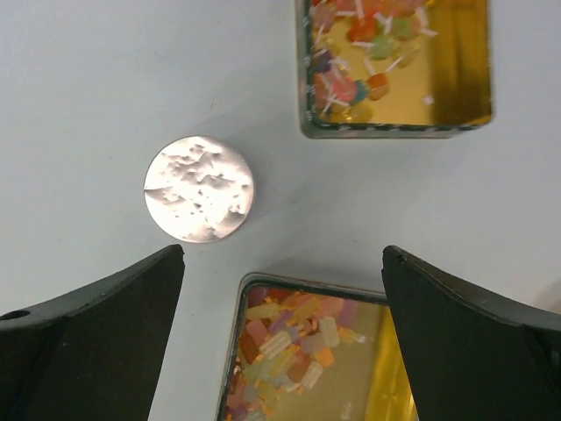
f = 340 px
Query: Looking at the picture, what's the actual width of the round silver lid? Tell me briefly.
Result: 8.0 centimeters, roughly.
